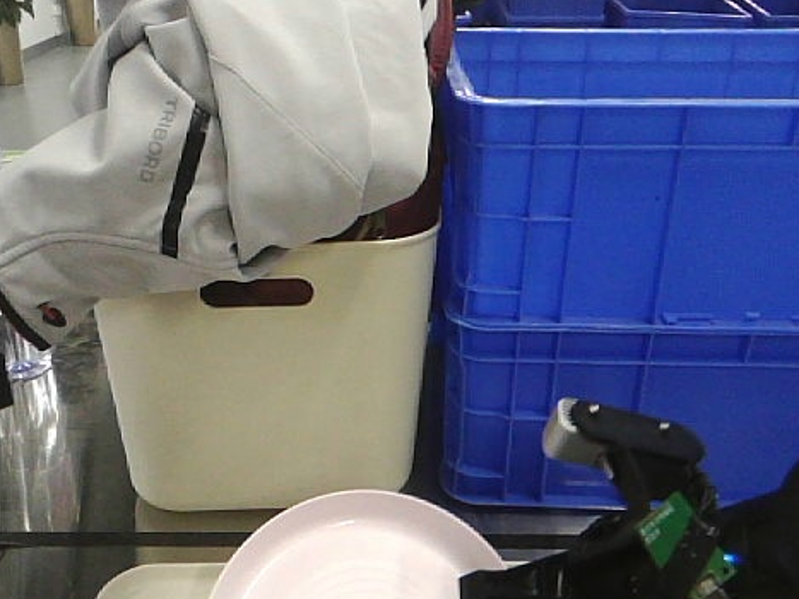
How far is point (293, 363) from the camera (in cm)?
60.2
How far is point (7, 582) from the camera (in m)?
0.61
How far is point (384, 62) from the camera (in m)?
0.52
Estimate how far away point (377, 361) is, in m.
0.60
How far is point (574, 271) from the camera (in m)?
0.58
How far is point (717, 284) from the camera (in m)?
0.59
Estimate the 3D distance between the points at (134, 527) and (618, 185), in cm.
44.0
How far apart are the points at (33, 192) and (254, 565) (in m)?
0.24
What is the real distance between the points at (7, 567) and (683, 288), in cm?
52.8
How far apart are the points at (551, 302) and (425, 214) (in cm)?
10.8
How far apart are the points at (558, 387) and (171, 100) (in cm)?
34.3
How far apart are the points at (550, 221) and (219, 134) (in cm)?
23.7
